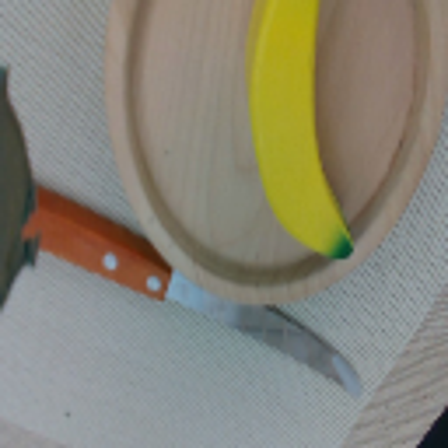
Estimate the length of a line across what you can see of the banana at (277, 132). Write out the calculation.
Real size: about 2.1 cm
Opposite edges: (252, 136), (314, 127)
Size in pixels = sqrt((314 - 252)^2 + (136 - 127)^2) = 63 px
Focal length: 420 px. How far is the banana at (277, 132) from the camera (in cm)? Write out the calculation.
Distance = focal length * real size / size in pixels = 420 * 2.1 / 63 = 14.0 cm
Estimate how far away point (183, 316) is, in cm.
20.7
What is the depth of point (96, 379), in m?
0.22
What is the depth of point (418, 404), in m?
0.23
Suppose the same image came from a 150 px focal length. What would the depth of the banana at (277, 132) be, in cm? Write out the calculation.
Distance = focal length * real size / size in pixels = 150 * 2.1 / 63 = 5.0 cm
